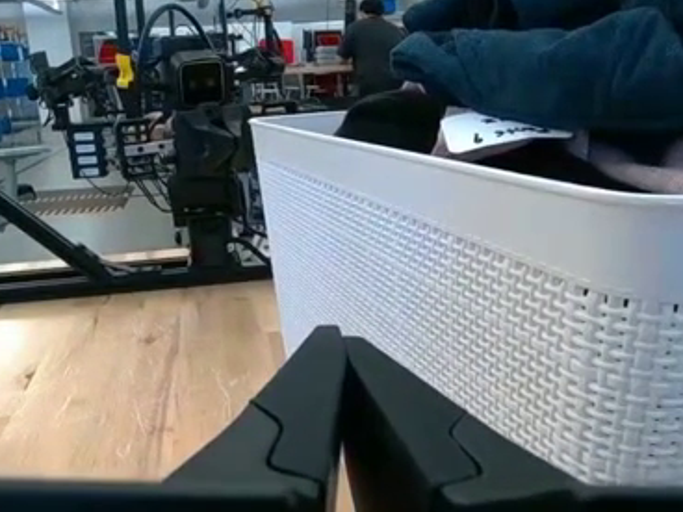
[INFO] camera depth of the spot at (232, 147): 71 centimeters
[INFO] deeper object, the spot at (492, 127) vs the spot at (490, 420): the spot at (492, 127)
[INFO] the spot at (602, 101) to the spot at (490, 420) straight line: 12 centimeters
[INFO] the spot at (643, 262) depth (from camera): 15 centimeters
